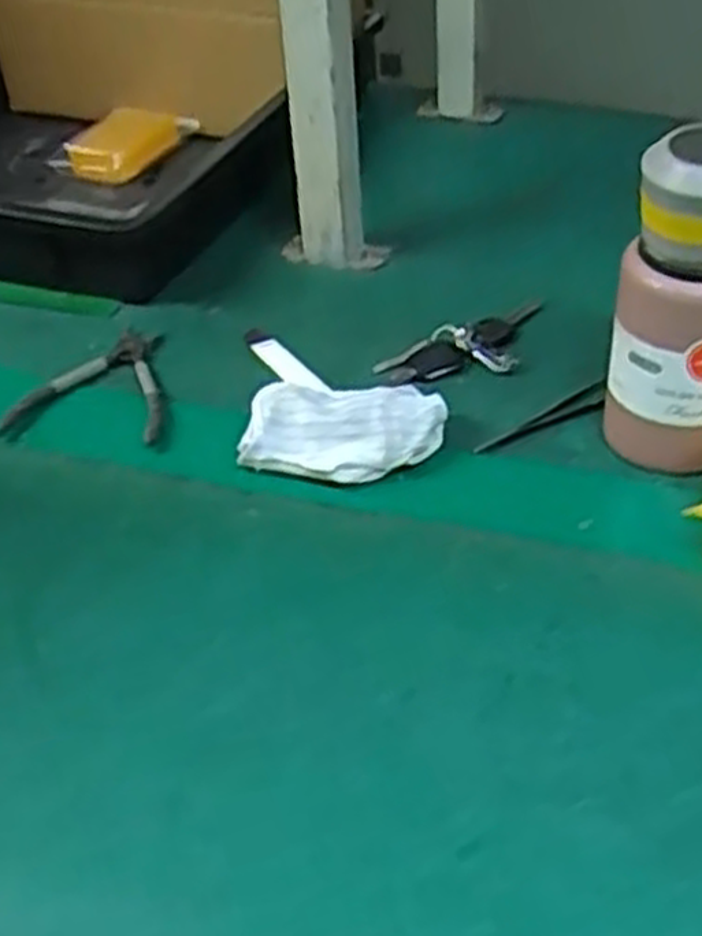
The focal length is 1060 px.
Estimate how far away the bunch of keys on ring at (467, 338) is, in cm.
78.5
